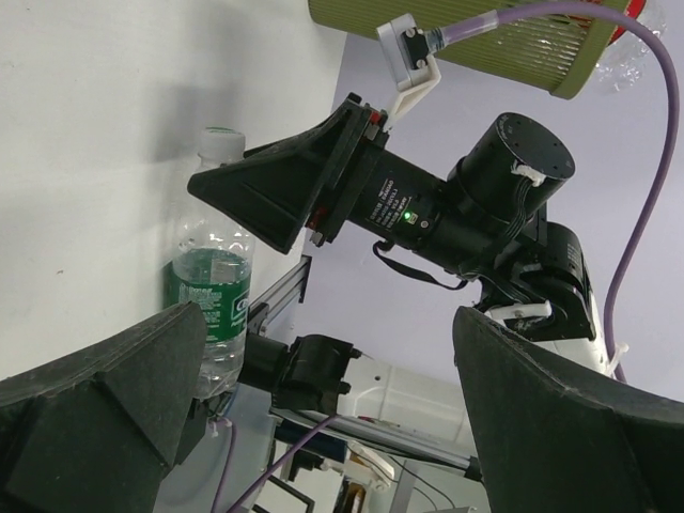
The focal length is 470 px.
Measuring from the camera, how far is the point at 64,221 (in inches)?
9.87

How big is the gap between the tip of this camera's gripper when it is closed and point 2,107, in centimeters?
17.1

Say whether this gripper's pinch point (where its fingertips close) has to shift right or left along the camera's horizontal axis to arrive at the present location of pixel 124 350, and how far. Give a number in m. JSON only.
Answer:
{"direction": "left", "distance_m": 0.042}

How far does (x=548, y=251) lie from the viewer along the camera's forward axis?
319 mm

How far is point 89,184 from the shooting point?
26.1 centimetres

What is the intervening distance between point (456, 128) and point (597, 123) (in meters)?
0.210

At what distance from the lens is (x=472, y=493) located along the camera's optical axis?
2.913 feet

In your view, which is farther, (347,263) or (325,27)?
(347,263)

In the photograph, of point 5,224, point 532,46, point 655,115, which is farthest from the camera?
point 655,115

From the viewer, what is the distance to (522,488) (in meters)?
0.090

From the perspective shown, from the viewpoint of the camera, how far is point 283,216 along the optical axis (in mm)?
291

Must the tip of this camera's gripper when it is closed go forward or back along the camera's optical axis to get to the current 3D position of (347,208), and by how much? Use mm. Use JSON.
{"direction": "forward", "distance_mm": 147}

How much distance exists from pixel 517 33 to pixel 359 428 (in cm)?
68.5

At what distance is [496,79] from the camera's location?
0.712 meters

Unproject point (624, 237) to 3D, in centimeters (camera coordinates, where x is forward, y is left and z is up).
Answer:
(74.2, -45.5, 3.0)

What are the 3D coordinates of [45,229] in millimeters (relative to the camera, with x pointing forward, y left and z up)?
(239, 154, 14)

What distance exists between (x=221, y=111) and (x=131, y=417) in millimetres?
332

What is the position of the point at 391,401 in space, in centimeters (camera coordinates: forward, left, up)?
(52.7, -5.7, -16.5)

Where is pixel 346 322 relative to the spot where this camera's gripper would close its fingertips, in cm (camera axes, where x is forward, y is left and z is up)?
(73.9, -1.4, -10.8)

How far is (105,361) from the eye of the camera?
93mm

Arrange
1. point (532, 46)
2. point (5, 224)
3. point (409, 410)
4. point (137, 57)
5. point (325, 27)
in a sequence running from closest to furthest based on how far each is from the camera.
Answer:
point (5, 224)
point (137, 57)
point (532, 46)
point (409, 410)
point (325, 27)

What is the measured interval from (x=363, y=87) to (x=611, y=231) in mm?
464

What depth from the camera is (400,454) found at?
86.3 centimetres

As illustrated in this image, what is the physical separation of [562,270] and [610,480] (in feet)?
0.914

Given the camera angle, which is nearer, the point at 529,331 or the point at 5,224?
the point at 5,224

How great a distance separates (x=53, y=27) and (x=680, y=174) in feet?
2.664
